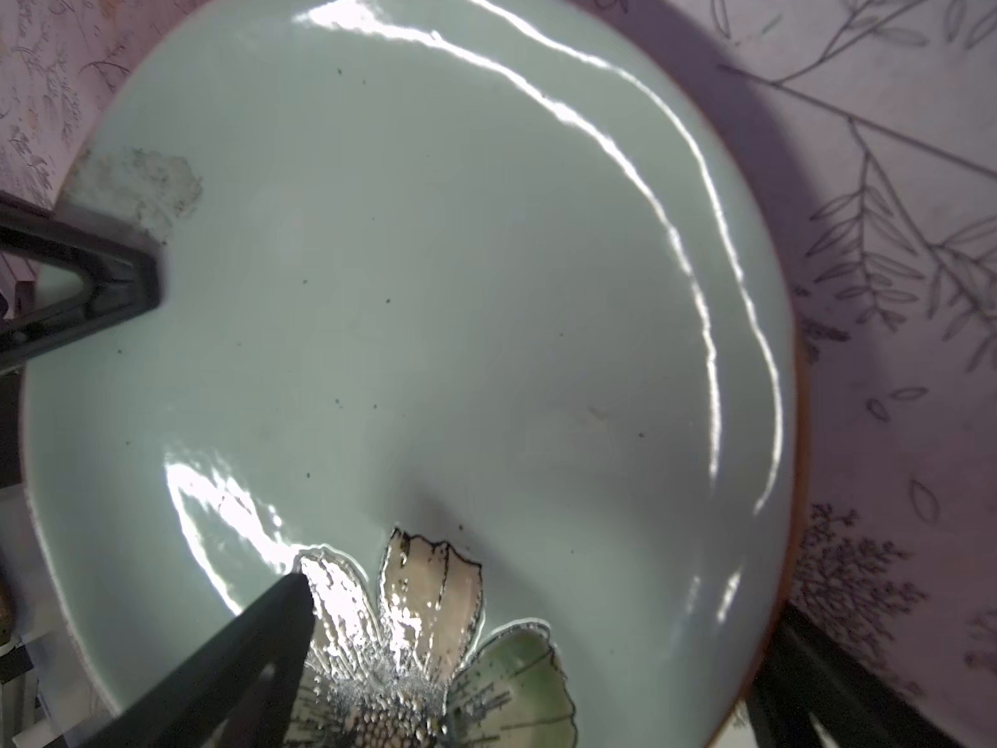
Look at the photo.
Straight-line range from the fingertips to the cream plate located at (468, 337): 2 inches.
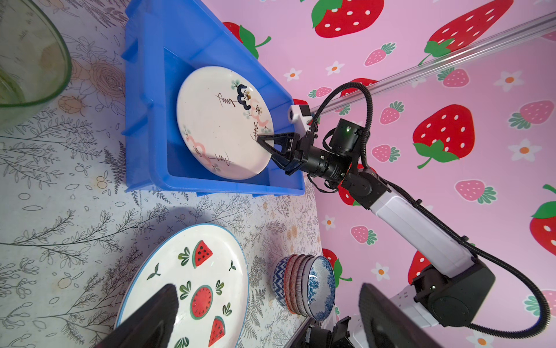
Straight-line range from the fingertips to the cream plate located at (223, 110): 14 inches.
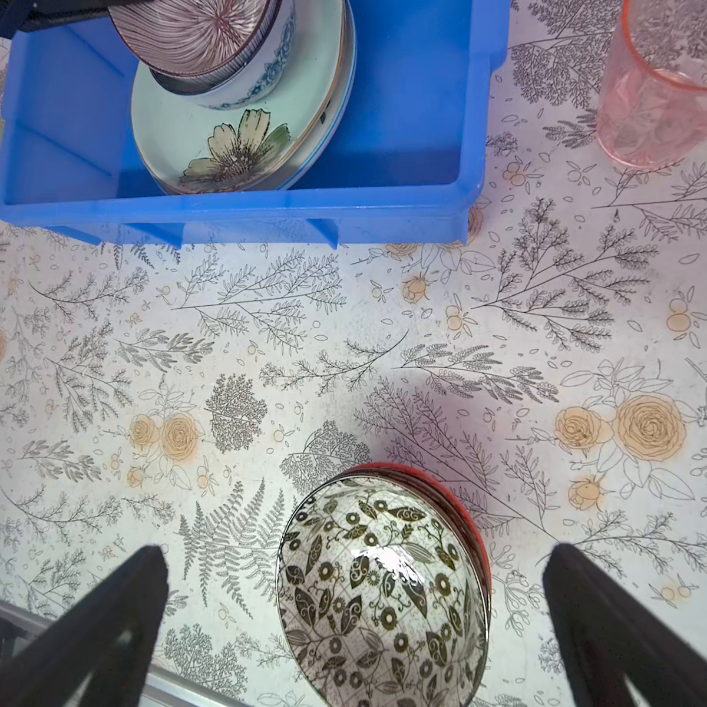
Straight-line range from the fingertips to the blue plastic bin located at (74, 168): 16 inches.
